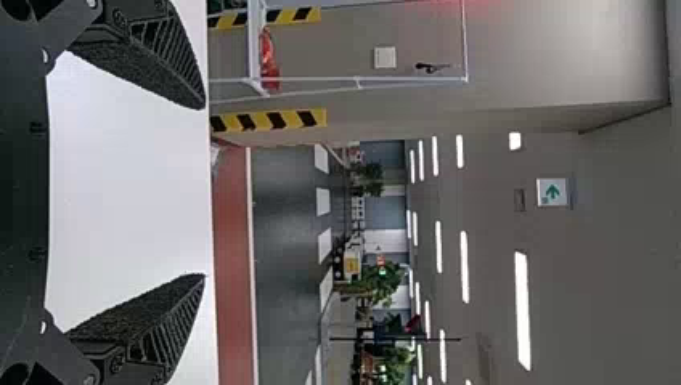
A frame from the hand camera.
[request] Estimate how far from the lens the point at 241,332 is.
[reply] Close to 2.73 m.
[request] Estimate the depth separation of the point at 474,355 relative to the point at 342,113.
[reply] Close to 3.76 m.
[request] Tell me the distance from the viewpoint to the point at 402,89.
[reply] It's about 2.02 m away.
[request] Work out which of the point at 632,109 and the point at 127,137 is closer to the camera.
[reply] The point at 127,137.
[request] Estimate the distance that separates the point at 114,186 and the point at 632,109.
[reply] Looks like 2.57 m.
